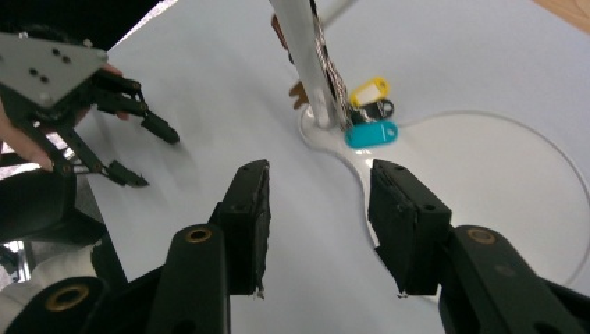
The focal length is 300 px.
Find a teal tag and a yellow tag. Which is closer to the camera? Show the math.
Teal tag: at (376, 134), depth ≈ 27.9 cm
Yellow tag: at (372, 92), depth ≈ 30.9 cm
Comparison: 27.9 < 30.9
Closer: teal tag
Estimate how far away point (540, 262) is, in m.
0.226
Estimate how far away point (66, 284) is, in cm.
5.6
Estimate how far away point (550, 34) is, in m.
0.284
